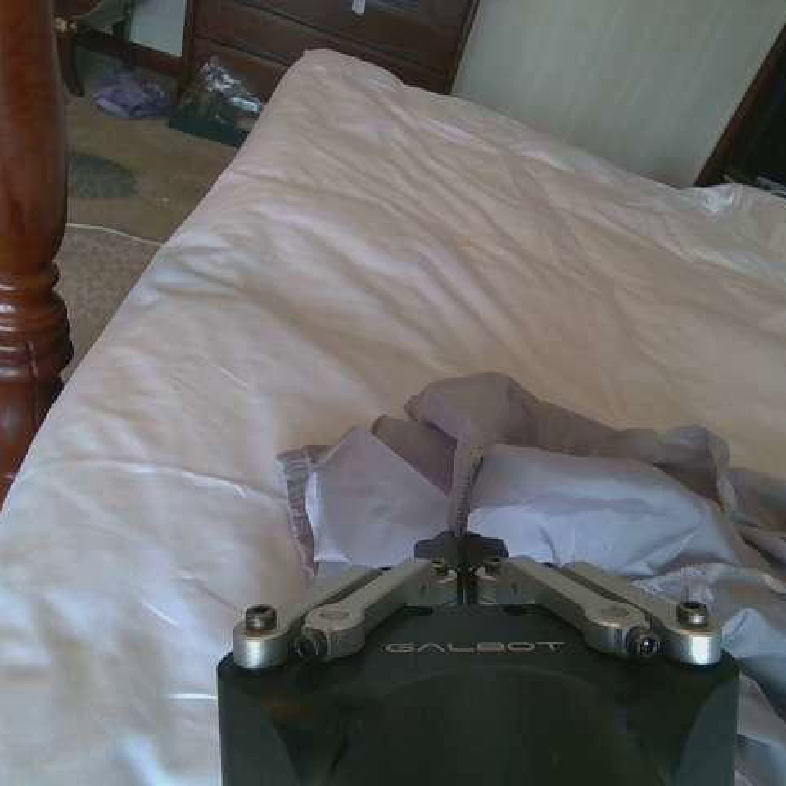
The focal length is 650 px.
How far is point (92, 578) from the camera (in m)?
0.29
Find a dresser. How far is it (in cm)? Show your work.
Pixel: (411, 36)
Edges: (184, 49), (462, 49)
Span in the image = 462 - 184 = 278 px
Physical span ≈ 120.2 cm
Depth = focal length · physical span / span in the image = 650 · 120.2 / 278 = 281.0 cm
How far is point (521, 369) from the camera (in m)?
0.63
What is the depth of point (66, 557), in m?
0.29
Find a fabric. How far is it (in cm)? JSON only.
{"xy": [393, 238], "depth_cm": 72.7}
